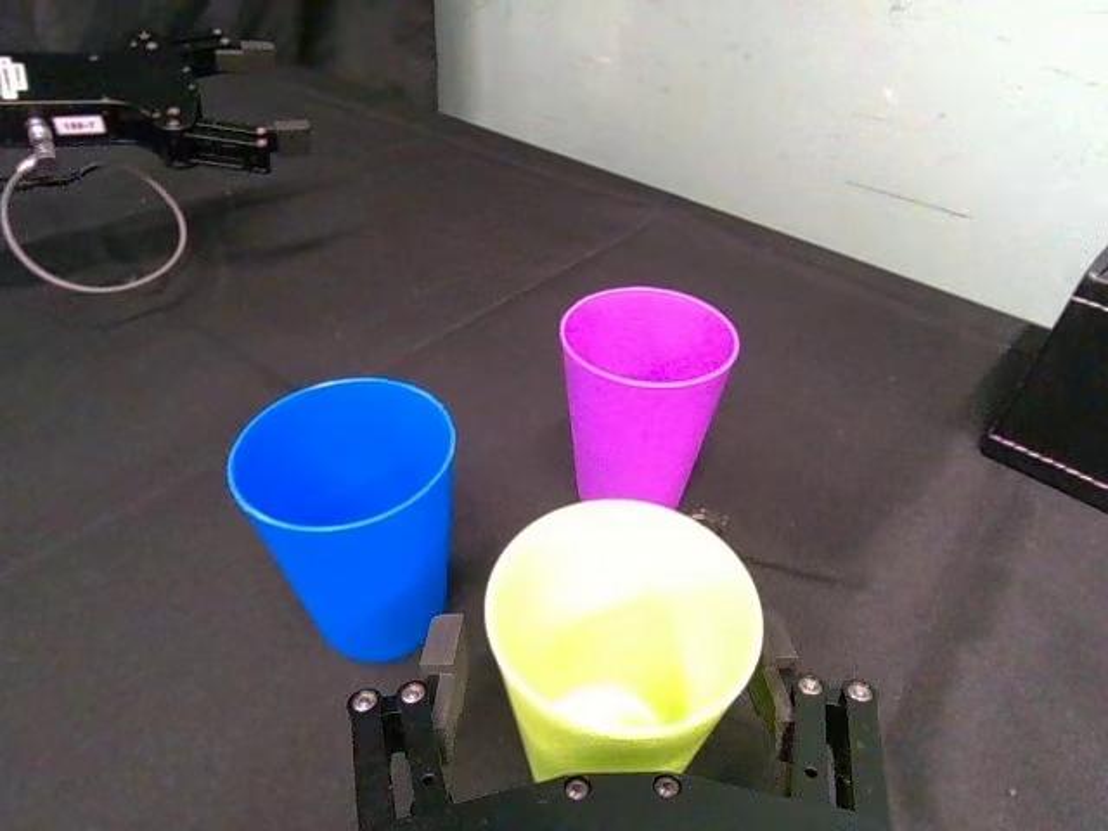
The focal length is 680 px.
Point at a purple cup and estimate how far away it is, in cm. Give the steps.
Position in the image: (644, 390)
Opposite edges: (567, 388), (719, 402)
Span in pixels = sqrt((719 - 567)^2 + (402 - 388)^2) = 153 px
Real span ≈ 5.5 cm
Distance from the camera = focal length * real span / span in pixels = 680 * 5.5 / 153 = 24.4 cm
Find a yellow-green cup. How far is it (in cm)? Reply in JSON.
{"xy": [624, 641], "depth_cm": 18.8}
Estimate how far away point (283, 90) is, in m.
0.728
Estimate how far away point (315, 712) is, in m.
0.219
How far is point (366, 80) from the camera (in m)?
0.885
